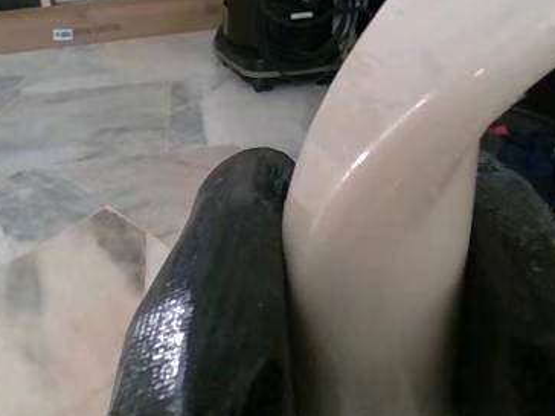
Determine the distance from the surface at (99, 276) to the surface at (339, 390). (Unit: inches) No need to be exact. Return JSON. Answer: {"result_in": 40}
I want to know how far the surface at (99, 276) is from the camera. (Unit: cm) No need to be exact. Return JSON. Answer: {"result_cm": 103}
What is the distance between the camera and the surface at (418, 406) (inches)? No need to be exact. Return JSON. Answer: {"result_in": 3}
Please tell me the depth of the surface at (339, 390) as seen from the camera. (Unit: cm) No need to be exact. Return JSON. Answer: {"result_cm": 7}
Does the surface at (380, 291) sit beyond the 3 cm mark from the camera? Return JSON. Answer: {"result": true}
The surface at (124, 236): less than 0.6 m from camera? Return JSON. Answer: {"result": false}
